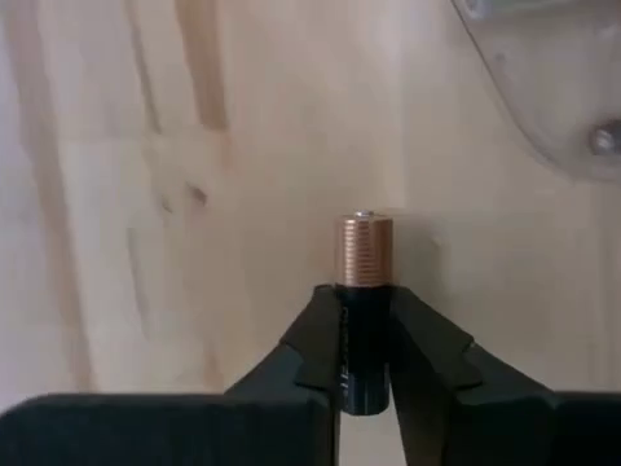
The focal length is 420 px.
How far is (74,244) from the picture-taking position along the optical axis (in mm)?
103

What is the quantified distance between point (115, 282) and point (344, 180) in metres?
0.061

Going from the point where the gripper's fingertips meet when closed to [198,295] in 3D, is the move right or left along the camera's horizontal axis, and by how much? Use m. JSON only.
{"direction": "left", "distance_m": 0.043}

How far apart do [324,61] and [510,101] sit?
0.045 metres

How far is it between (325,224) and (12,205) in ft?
0.246

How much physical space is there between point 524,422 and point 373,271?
0.173 ft

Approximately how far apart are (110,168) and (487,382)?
0.300ft

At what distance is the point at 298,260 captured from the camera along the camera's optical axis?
4.05 inches

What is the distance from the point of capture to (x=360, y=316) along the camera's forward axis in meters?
0.092

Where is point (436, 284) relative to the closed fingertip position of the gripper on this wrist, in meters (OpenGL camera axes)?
(0.016, 0.007, 0.006)

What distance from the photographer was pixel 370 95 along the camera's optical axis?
97 millimetres

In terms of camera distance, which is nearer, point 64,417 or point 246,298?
point 64,417

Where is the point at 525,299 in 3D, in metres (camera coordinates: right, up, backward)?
(0.054, -0.017, -0.103)

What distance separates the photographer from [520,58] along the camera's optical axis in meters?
0.094

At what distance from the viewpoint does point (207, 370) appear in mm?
108

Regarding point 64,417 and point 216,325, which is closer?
point 64,417

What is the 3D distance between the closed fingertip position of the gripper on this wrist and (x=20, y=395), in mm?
92

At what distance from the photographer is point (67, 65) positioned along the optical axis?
3.84 inches

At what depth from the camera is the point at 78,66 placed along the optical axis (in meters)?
0.098

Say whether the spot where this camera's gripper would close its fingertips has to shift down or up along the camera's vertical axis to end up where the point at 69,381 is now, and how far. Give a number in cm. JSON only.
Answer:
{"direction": "down", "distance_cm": 1.8}

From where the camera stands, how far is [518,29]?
9.3 cm

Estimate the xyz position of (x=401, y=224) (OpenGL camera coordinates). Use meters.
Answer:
(0.022, 0.002, -0.101)

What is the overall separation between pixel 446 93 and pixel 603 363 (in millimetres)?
80

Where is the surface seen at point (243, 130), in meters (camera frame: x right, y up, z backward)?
(-0.015, 0.024, -0.099)
